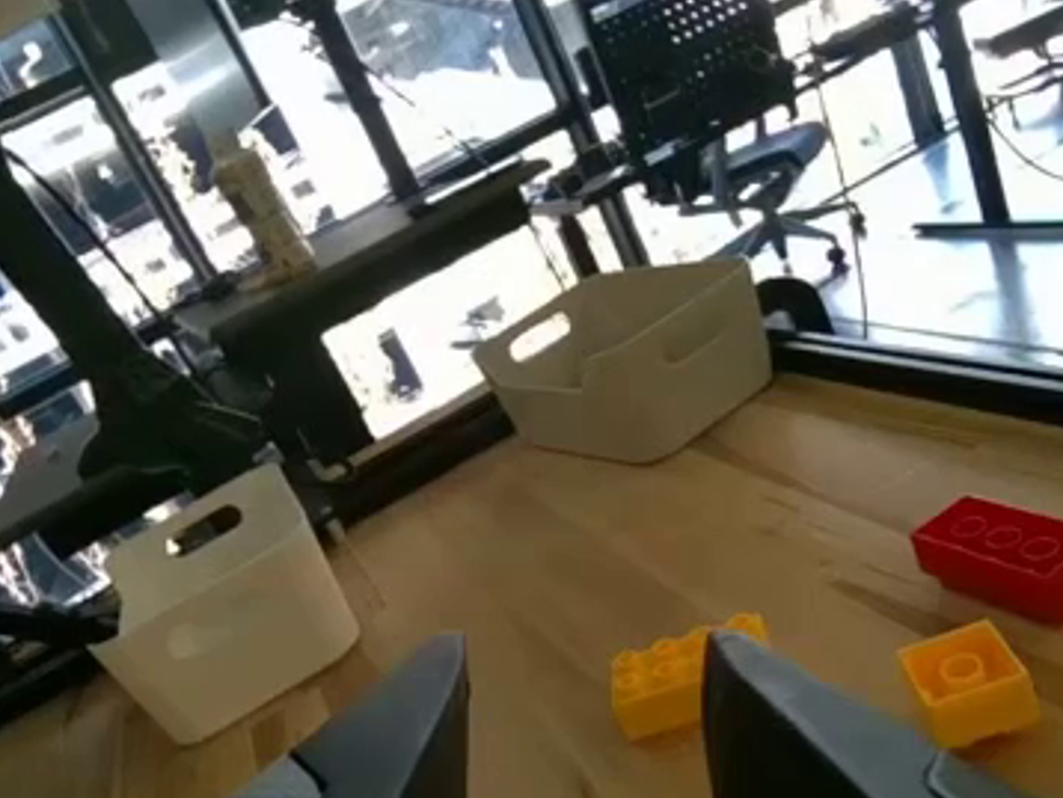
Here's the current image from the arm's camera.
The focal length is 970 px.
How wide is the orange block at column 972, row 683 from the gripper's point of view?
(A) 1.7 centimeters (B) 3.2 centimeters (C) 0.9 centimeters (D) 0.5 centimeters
(B) 3.2 centimeters
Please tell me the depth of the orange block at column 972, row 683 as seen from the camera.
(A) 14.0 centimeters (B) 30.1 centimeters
(B) 30.1 centimeters
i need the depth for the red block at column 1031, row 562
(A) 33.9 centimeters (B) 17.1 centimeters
(A) 33.9 centimeters
